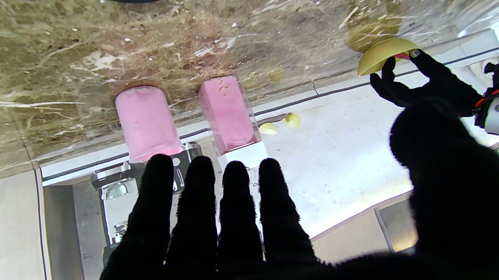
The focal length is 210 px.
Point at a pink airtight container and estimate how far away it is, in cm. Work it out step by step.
Location: (148, 125)
Opposite edges: (122, 128), (171, 116)
Size in the image = sqrt((171 - 122)**2 + (128 - 116)**2) = 50 px
True size ~ 5.6 cm
Depth = focal length * true size / size in the image = 210 * 5.6 / 50 = 23.5 cm
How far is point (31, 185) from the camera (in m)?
0.44
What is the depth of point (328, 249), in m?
0.50
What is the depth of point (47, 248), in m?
0.43
